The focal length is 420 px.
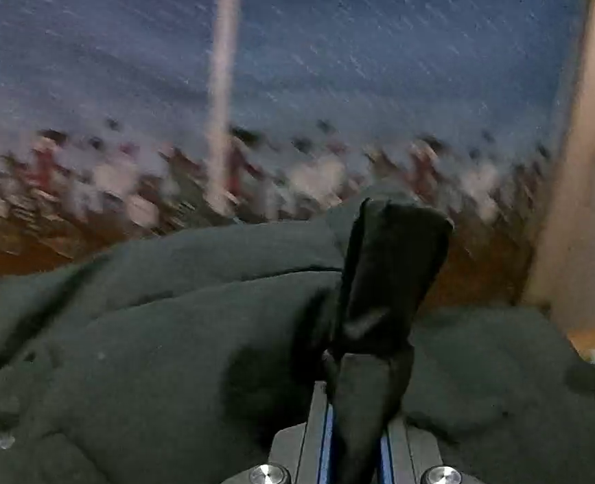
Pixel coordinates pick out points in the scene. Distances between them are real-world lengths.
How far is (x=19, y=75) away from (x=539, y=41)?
104.9 cm

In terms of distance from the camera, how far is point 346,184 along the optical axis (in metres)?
0.78

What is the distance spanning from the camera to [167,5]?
24.16 inches

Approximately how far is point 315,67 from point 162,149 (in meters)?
0.29

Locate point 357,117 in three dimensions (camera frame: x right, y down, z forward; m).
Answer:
(0.103, -0.225, 0.730)

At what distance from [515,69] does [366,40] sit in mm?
345

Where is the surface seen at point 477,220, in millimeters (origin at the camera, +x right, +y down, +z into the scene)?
(400, -55, 886)

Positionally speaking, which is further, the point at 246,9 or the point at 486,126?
the point at 486,126

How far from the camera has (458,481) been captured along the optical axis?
0.07 metres

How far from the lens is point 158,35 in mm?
628

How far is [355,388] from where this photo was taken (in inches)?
3.68

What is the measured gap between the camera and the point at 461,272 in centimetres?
93.6

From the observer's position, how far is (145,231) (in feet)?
2.46

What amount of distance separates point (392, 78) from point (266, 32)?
240mm

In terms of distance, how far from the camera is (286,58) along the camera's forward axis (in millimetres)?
676

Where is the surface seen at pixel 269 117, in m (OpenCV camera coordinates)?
(-0.051, -0.215, 0.705)

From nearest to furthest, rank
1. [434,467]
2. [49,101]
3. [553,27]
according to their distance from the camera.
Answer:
1. [434,467]
2. [49,101]
3. [553,27]

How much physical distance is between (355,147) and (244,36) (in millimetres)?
283

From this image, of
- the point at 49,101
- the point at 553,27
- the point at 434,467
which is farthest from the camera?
the point at 553,27

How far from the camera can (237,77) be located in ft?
2.21

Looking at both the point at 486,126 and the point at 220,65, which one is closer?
the point at 220,65

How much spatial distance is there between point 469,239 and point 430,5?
0.52 m

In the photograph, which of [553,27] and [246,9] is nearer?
[246,9]
